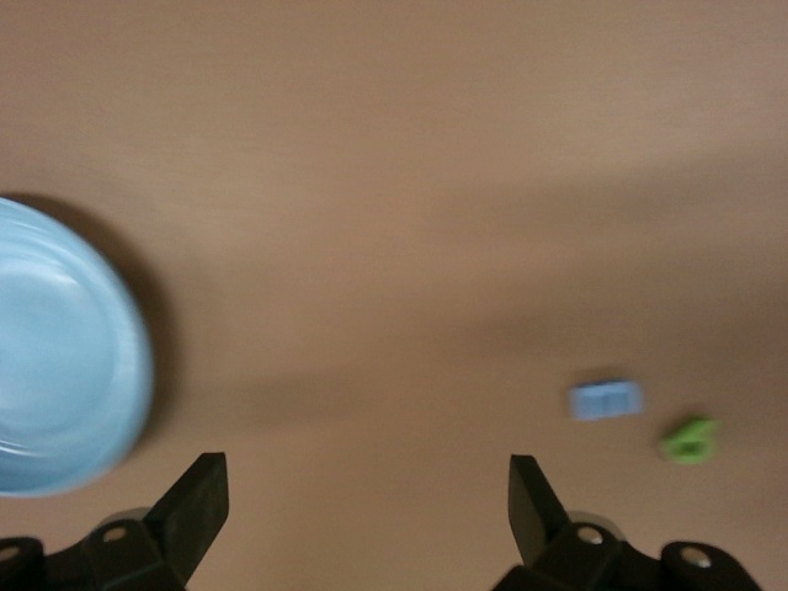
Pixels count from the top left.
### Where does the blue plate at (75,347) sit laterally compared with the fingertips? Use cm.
Looks like 20.5 centimetres left.

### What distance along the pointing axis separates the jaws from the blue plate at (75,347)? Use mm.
Close to 153 millimetres.

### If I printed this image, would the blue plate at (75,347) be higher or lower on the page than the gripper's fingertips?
In the image, the blue plate at (75,347) appears higher than the gripper's fingertips.

